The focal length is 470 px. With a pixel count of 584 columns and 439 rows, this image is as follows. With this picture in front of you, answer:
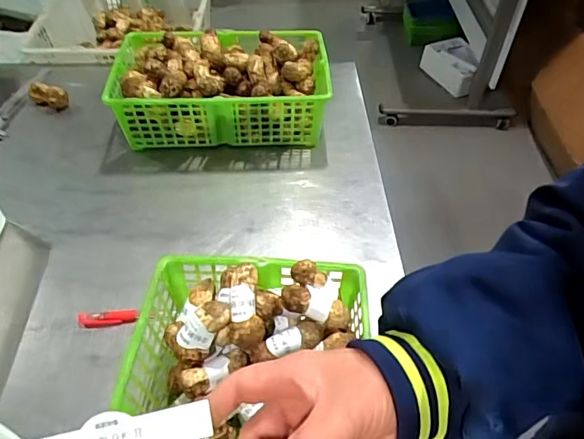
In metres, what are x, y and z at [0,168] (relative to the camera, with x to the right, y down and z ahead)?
(-0.443, -0.077, 0.708)

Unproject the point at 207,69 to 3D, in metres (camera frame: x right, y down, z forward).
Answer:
(-0.126, -0.224, 0.696)

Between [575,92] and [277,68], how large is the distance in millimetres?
1209

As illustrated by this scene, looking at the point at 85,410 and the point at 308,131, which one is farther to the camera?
the point at 308,131

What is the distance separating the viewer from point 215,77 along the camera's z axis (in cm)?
70.1

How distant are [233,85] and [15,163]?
14.08 inches

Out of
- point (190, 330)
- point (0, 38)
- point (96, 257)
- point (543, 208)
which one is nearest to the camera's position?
point (543, 208)

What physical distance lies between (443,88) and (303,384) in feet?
6.389

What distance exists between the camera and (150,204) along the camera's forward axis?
0.662 metres

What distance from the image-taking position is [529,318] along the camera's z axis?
0.847 feet

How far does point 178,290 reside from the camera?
51.1cm

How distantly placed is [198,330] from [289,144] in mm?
401

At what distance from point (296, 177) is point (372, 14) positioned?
1679 mm

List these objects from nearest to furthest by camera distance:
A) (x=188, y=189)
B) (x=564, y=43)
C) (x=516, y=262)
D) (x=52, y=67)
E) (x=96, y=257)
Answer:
(x=516, y=262) → (x=96, y=257) → (x=188, y=189) → (x=52, y=67) → (x=564, y=43)

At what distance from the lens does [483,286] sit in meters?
0.271

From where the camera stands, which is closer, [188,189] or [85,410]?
[85,410]

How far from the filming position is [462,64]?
1.916 metres

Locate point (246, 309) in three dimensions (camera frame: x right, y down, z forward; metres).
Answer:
(-0.043, 0.084, 0.435)

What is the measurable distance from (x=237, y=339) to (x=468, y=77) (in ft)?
6.064

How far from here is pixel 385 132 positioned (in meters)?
1.847

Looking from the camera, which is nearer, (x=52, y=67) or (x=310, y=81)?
(x=310, y=81)

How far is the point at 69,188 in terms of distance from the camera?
2.248ft

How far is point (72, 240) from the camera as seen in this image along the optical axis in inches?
24.57
